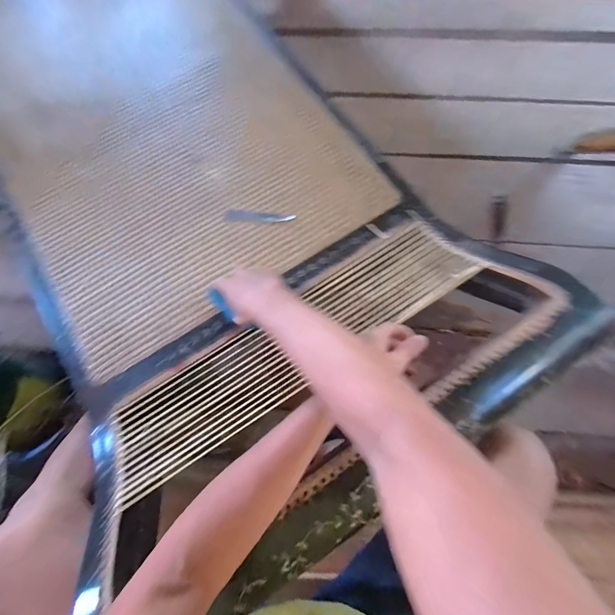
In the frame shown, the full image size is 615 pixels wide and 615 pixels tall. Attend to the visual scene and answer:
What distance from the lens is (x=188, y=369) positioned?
0.534 metres

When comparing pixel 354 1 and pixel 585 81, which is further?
pixel 354 1

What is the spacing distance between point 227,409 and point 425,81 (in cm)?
135.4

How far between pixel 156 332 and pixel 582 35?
1436mm

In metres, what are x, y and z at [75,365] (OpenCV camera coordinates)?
(-0.420, 0.105, 0.534)

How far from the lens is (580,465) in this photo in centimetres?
77.2

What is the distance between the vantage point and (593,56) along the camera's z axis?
89.2 cm

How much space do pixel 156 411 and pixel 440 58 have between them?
142.4 cm

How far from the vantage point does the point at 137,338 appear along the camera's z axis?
0.552 m

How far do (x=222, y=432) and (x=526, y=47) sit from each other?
1.439 meters

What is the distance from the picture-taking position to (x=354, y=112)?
117.8cm

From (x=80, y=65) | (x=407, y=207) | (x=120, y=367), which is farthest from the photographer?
(x=80, y=65)

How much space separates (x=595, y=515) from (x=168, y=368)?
0.913m

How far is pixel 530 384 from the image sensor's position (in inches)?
15.49

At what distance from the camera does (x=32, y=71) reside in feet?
3.091

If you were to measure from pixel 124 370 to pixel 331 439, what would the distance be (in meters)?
0.403

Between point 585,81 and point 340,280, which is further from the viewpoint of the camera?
point 585,81

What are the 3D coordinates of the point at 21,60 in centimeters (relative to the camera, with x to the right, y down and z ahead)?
(-88.4, -76.6, 91.3)

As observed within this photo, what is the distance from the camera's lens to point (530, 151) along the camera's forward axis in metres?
1.103

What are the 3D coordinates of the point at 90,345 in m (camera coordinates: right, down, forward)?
(-0.403, 0.070, 0.547)

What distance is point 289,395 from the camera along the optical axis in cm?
45.2

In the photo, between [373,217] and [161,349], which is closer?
[161,349]

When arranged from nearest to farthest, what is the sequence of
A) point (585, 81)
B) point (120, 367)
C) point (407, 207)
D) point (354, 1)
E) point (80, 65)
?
point (120, 367) → point (407, 207) → point (585, 81) → point (80, 65) → point (354, 1)
